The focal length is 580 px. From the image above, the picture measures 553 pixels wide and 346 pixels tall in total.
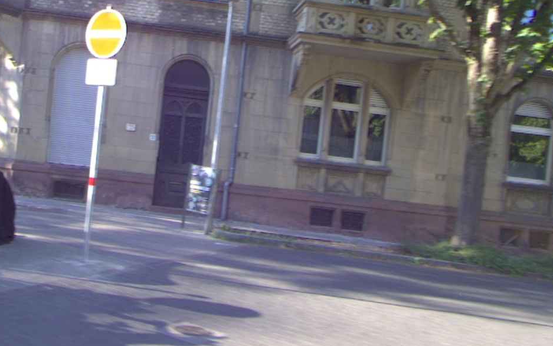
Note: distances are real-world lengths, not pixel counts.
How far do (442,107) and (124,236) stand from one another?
952 centimetres

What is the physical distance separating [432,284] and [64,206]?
8.31 m

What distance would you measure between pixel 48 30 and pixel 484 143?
10260mm

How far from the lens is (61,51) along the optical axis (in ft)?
45.8

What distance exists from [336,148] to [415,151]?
2011mm

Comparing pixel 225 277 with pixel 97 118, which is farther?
pixel 97 118

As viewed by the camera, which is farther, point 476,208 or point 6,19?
point 6,19

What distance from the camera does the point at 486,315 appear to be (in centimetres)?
758

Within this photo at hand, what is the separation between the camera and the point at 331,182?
15.4 metres

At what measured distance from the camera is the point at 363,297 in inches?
299

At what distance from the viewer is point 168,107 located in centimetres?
1477

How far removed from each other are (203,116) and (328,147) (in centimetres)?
336

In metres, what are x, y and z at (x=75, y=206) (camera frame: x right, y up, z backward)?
(-4.88, -0.79, -13.62)

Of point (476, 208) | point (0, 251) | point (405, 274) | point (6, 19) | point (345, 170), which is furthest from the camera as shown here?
point (345, 170)

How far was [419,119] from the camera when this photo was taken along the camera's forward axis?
1582 cm

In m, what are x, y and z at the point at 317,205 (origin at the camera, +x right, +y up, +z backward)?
(1.00, -0.80, -15.19)

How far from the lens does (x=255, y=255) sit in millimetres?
9665

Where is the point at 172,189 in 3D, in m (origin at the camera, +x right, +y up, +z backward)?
(-2.68, -0.41, -14.80)

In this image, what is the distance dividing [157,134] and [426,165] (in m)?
7.00

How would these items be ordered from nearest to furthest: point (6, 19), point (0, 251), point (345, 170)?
point (0, 251), point (6, 19), point (345, 170)

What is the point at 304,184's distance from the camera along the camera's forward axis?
15.3 meters

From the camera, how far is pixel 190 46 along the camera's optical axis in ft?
48.0

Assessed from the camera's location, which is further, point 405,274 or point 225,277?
point 405,274
